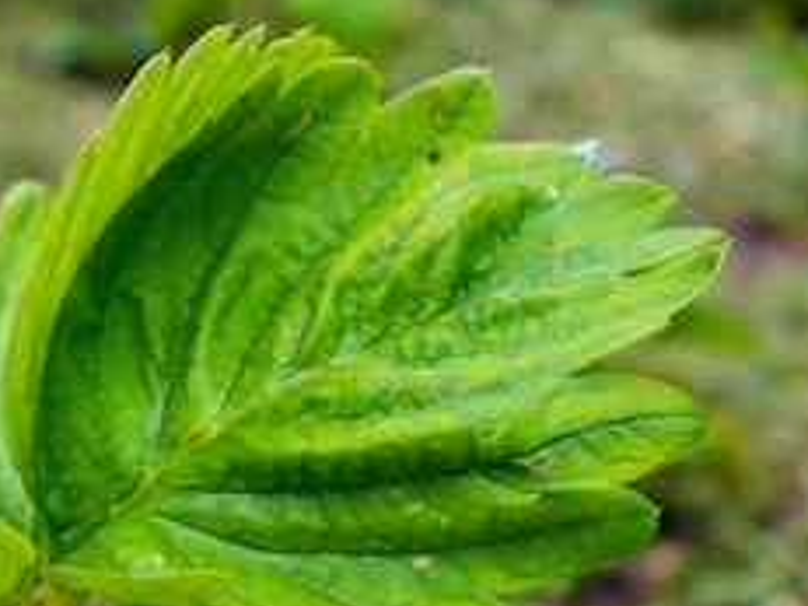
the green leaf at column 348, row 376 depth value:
15.2 inches
